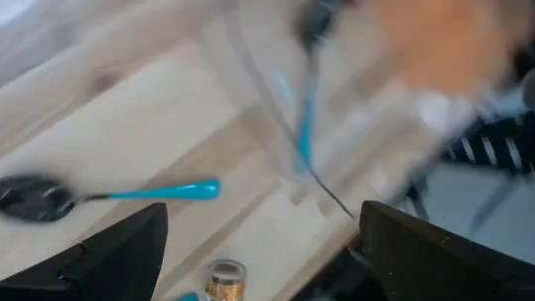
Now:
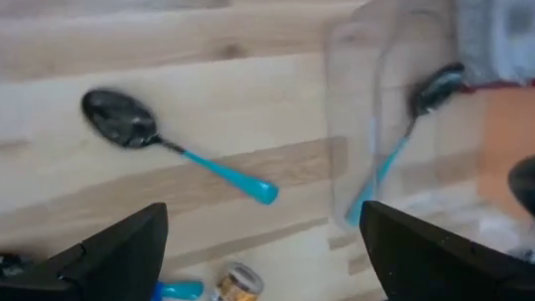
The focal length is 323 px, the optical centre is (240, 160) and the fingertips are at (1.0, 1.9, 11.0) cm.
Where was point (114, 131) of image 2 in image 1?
[39, 210]
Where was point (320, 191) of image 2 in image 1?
[259, 162]
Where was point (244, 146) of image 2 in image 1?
[164, 159]
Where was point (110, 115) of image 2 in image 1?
[24, 198]
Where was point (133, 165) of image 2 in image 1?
[70, 230]
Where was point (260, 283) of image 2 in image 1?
[242, 268]
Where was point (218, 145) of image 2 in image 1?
[139, 172]
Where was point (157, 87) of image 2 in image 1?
[51, 152]
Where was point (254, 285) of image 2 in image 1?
[236, 275]
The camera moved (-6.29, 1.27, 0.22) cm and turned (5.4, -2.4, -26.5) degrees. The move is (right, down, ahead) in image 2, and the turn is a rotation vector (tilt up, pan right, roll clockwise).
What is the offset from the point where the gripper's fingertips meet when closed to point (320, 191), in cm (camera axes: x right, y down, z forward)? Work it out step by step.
Match in image 1: (259, 162)
Lens distortion: small
With the camera's turn undone = (259, 162) rotated by (-5.4, 2.4, 26.5) degrees = (262, 203)
Parallax in x = 262 - 320 = -58 px
Pixels from centre = 262 - 240 = 22 px
Depth = (focal length * move right - pixels from centre * move ahead) / parallax = (323 * (-6.29) - 22 * 0.22) / (-58) = (-2031.67 - 4.84) / (-58) = -2036.51 / (-58) = 35.1 cm
Right of the camera = (x - centre x) * depth / focal length = (320 - 240) * 35.1 / 323 = 8.7 cm
Down from the camera = (y - centre y) * depth / focal length = (191 - 160) * 35.1 / 323 = 3.4 cm
From the fingertips = (right, down, depth) - fingertips = (8.7, 3.4, 35.1) - (1.0, 1.9, 11.0) = (7.7, 1.5, 24.1) cm
Between the fingers? no
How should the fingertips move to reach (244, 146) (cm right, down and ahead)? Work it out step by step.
Match in image 1: (164, 159)
Lens distortion: small
With the camera's turn undone = (164, 159) rotated by (-5.4, 2.4, 26.5) degrees = (179, 158)
Parallax in x = 179 - 244 = -65 px
Pixels from centre = 179 - 240 = -61 px
Depth = (focal length * move right - pixels from centre * move ahead) / parallax = (323 * (-6.29) - (-61) * 0.22) / (-65) = (-2031.67 - (-13.42)) / (-65) = -2018.25 / (-65) = 31.1 cm
Right of the camera = (x - centre x) * depth / focal length = (244 - 240) * 31.1 / 323 = 0.4 cm
Down from the camera = (y - centre y) * depth / focal length = (146 - 160) * 31.1 / 323 = -1.3 cm
From the fingertips = (right, down, depth) - fingertips = (0.4, -1.3, 31.1) - (1.0, 1.9, 11.0) = (-0.6, -3.2, 20.1) cm
Between the fingers? no
